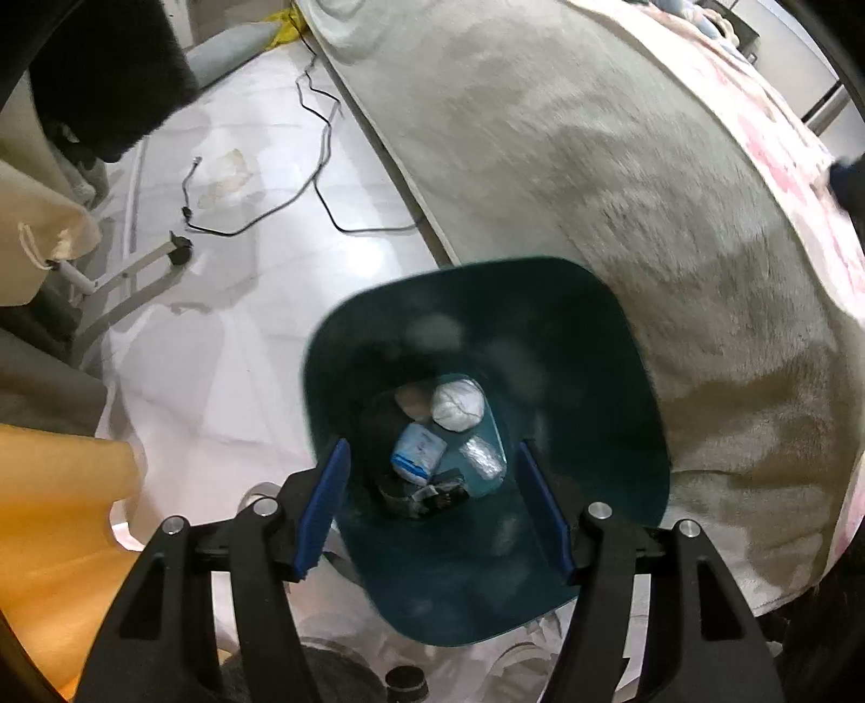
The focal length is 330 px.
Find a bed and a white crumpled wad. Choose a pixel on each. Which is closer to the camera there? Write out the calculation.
Bed: at (621, 161), depth ≈ 15.3 cm
White crumpled wad: at (457, 403), depth ≈ 42.8 cm
Compare the depths: 15.3 < 42.8
Answer: bed
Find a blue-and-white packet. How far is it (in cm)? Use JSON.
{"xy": [417, 453], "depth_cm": 40.1}
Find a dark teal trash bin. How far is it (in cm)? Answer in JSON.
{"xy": [605, 336], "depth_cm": 22.6}
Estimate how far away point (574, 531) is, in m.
0.07
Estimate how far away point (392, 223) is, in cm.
52.3
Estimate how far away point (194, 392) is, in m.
0.40
